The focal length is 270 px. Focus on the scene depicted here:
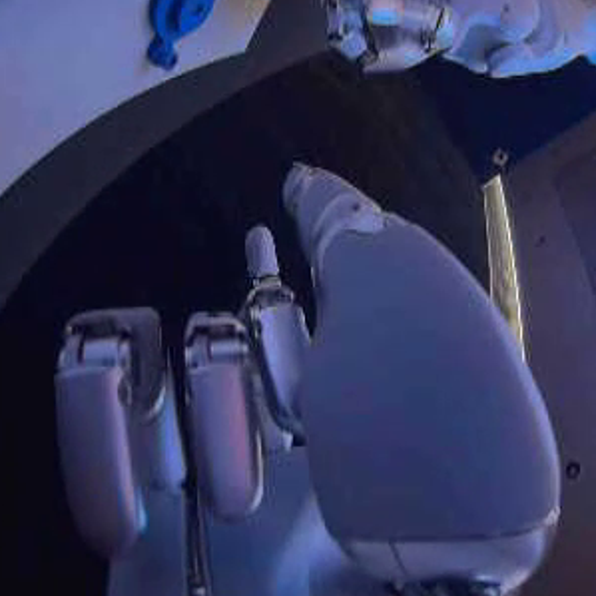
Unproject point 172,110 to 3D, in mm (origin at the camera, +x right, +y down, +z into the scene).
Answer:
(-158, -180, 283)

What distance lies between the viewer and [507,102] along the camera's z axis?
1.665m

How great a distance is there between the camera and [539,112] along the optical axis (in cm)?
152.1

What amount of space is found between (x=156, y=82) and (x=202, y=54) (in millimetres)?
61

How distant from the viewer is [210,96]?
34.0 cm

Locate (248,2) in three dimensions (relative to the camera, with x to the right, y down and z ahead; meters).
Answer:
(-0.061, -0.248, 0.219)

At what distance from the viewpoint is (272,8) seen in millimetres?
270

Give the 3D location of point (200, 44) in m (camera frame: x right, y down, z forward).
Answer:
(-0.104, -0.200, 0.217)

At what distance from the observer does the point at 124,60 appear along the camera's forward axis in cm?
15.3

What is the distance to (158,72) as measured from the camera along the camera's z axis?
198 millimetres

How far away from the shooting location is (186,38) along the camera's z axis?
0.194 metres

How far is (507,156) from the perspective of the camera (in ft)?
6.304

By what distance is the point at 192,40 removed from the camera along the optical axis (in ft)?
0.667
